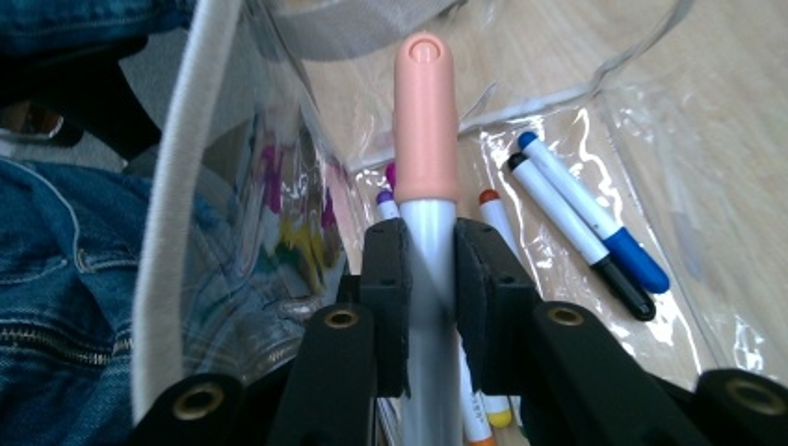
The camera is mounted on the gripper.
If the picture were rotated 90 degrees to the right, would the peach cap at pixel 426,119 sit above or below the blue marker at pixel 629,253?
Above.
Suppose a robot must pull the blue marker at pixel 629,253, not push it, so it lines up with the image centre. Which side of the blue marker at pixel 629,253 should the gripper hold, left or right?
Left.
